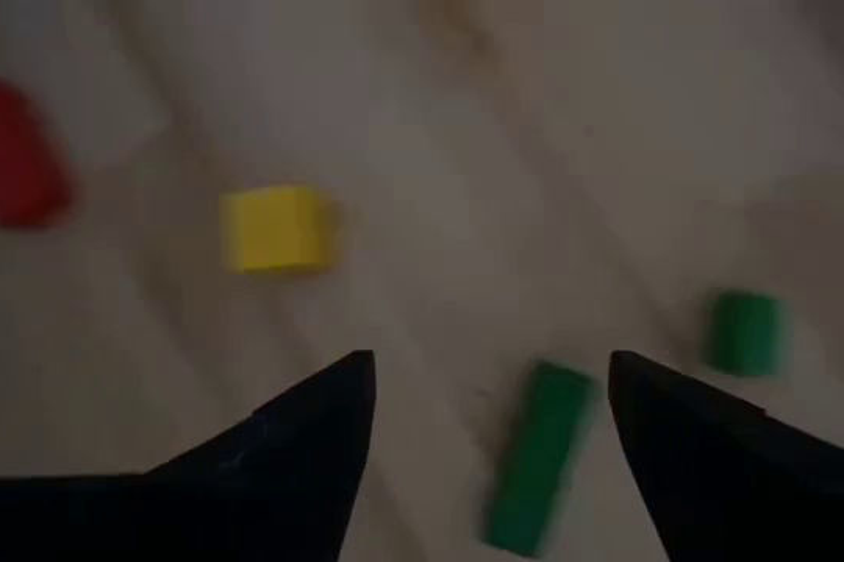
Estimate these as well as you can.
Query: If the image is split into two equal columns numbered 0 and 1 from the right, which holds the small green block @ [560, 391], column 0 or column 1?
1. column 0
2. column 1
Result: 1
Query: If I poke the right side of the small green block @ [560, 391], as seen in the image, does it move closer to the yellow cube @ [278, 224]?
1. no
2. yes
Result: 2
